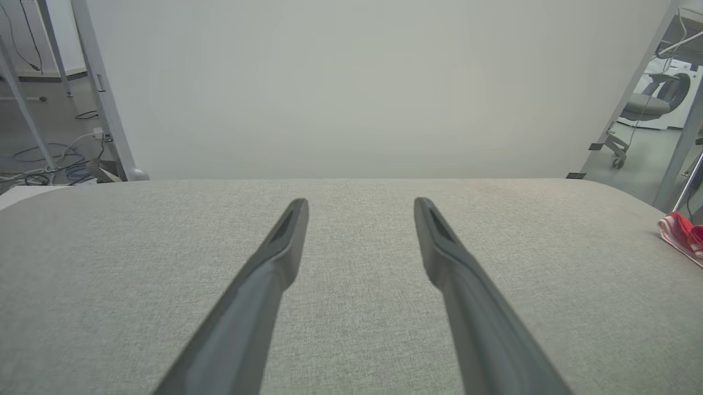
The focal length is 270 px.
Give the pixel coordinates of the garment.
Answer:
[681, 235]

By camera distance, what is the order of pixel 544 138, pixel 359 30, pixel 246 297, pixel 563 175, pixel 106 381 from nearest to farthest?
pixel 246 297 < pixel 106 381 < pixel 359 30 < pixel 544 138 < pixel 563 175

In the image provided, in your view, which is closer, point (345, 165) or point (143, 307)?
point (143, 307)

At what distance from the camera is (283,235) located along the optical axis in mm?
86

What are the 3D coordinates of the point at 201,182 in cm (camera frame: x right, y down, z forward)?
(-22.4, -0.8, 40.1)

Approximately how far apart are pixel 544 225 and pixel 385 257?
0.812 ft

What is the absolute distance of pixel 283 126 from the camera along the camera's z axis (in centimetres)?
61.3

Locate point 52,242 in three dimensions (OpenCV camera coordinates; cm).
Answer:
(-30.9, 5.8, 26.2)

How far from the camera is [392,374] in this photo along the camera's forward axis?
0.616 feet

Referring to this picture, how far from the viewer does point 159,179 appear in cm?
65.6

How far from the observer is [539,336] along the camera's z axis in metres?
0.222

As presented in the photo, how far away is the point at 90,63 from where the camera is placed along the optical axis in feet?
1.658

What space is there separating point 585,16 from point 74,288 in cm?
92.6

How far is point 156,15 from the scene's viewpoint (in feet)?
1.559

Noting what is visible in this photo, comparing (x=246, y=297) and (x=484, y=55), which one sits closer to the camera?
(x=246, y=297)

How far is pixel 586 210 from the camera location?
16.93 inches

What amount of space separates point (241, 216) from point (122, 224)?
0.422 feet

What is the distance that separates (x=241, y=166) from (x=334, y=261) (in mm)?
476
